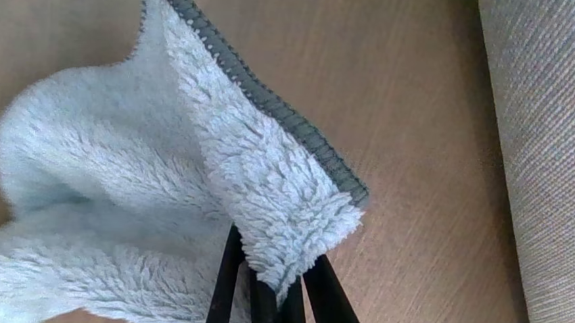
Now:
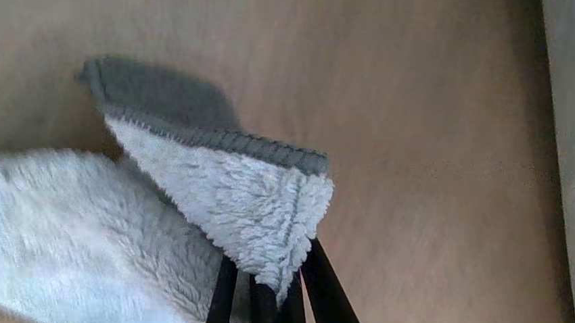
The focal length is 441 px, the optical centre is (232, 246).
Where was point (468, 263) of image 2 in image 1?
[406, 236]
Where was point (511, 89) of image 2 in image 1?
[436, 60]
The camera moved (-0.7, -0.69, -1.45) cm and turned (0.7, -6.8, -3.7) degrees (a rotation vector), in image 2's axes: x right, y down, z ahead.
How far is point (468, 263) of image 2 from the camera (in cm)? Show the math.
In image 1: (406, 236)
Lens distortion: small
Corrected for the turn = (406, 236) rotated by (-0.7, 6.8, 3.7) degrees = (470, 255)
Parallax in y = 255 - 263 = -8 px, too small to triangulate
Depth ≈ 32.9 cm
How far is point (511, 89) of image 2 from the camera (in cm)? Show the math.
In image 1: (436, 60)
Lens distortion: small
Corrected for the turn = (436, 60) rotated by (-0.7, 6.8, 3.7) degrees = (515, 70)
Parallax in y = 70 - 89 = -19 px
Pixels from centre = 70 - 246 = -176 px
Depth = (focal length × move down - pixels from centre × move ahead) / parallax = (441 × (-0.69) - (-176) × (-1.45)) / (-19) = (-304.29 - 255.2) / (-19) = -559.49 / (-19) = 29.4 cm
